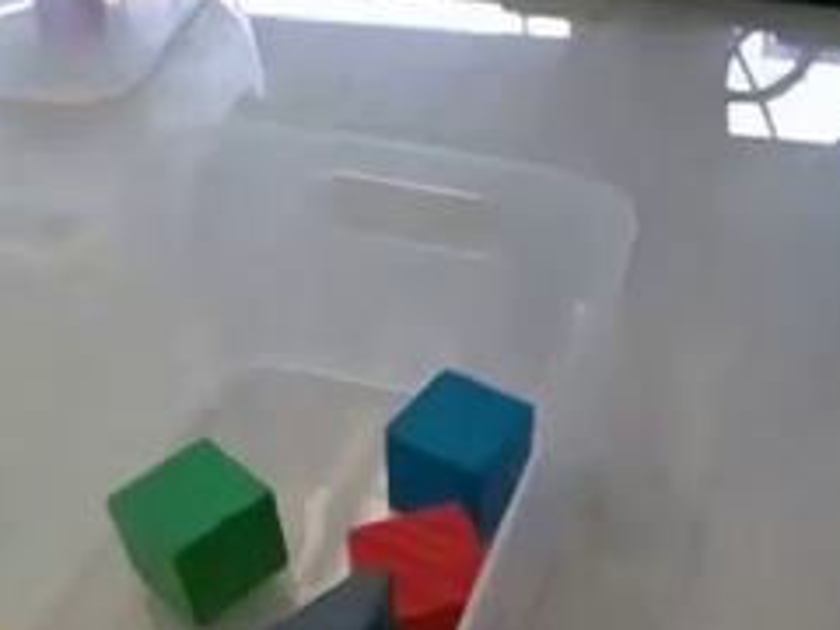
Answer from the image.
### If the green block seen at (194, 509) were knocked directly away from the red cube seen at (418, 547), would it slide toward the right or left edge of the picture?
left

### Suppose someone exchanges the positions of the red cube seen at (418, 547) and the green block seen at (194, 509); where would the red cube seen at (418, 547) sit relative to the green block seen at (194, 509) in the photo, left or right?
left

